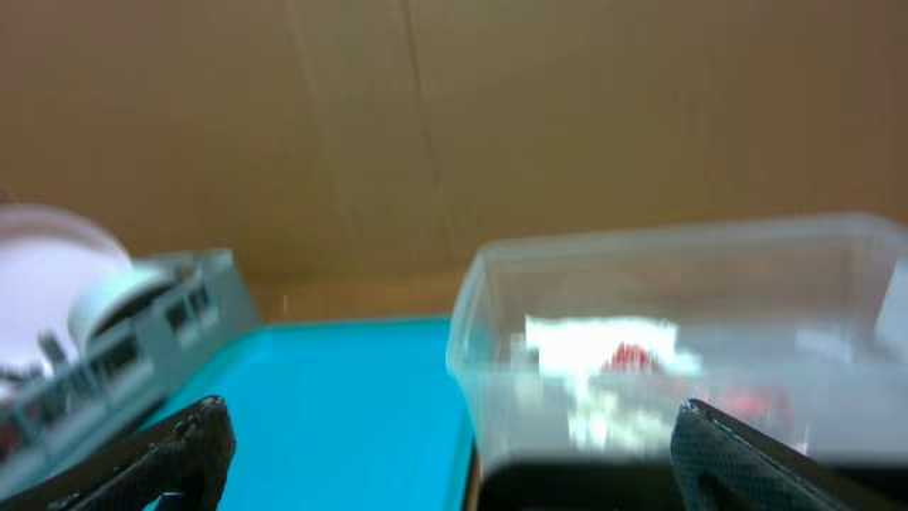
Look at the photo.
1. In this picture, the dish rack at [74, 409] is left of the gripper or right? Tell me briefly.
The dish rack at [74, 409]? left.
2. Compute the depth of the dish rack at [74, 409] in camera coordinates. I need it in centimetres. Tell me briefly.
Roughly 37.0 centimetres.
